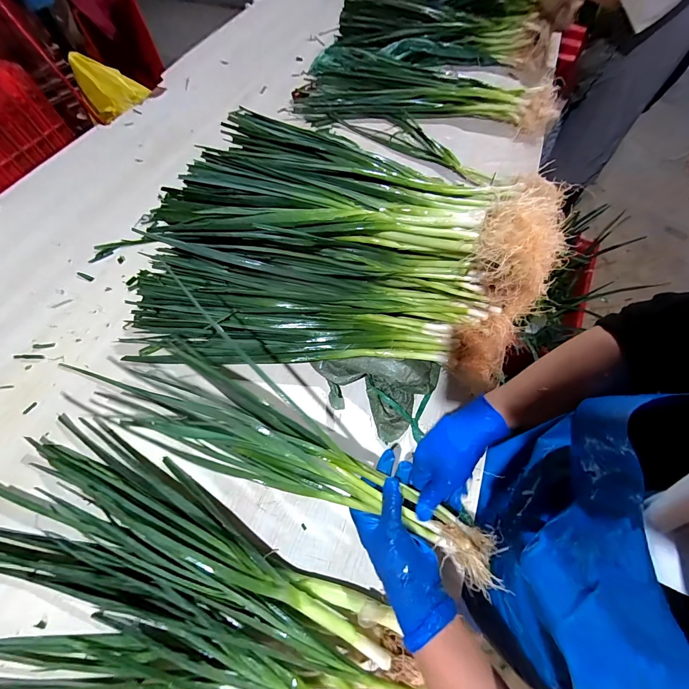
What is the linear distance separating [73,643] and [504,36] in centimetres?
171.4

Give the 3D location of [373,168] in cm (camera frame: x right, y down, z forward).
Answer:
(5.3, -32.4, 58.7)

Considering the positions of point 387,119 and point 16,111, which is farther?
point 16,111

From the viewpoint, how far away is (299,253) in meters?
0.547

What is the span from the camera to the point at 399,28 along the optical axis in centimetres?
105.2

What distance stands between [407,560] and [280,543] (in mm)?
184

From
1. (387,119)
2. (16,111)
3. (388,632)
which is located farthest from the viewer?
(16,111)

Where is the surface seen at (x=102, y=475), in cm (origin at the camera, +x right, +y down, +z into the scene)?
(-34.1, 18.5, 45.1)

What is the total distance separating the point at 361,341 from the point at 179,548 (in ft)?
1.206

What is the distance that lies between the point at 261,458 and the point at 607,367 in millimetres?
396

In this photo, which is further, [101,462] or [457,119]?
[457,119]

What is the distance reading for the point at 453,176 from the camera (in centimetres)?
78.8

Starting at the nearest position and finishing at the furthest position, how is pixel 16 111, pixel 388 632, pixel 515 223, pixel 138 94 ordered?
pixel 388 632 → pixel 515 223 → pixel 16 111 → pixel 138 94

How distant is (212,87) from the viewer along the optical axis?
104.0 centimetres

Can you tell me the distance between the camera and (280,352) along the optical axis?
0.537 m

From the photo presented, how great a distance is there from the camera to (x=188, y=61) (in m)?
1.073

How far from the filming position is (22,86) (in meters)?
1.561

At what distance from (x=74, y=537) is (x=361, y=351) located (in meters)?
0.464

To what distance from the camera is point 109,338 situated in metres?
0.582

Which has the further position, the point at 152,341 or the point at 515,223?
the point at 152,341

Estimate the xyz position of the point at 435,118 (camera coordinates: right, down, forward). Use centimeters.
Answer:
(25.8, -63.7, 90.2)

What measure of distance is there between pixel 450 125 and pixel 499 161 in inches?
7.65

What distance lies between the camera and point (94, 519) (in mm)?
425
